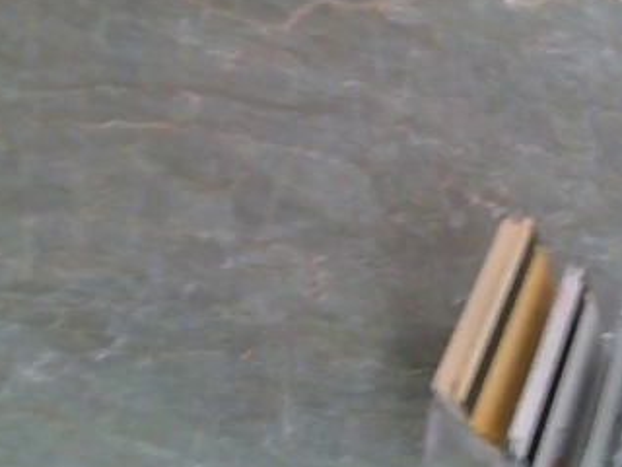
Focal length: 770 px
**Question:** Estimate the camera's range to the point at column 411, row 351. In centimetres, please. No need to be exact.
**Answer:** Around 37 cm

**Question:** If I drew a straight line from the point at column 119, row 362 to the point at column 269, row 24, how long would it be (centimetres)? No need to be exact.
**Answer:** Around 21 cm

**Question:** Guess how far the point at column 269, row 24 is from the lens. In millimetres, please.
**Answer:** Around 441 mm

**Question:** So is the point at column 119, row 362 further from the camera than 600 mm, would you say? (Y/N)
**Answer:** N

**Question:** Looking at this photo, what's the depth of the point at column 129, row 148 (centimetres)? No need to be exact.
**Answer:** Around 38 cm

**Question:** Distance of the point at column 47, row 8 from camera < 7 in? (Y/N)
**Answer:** N

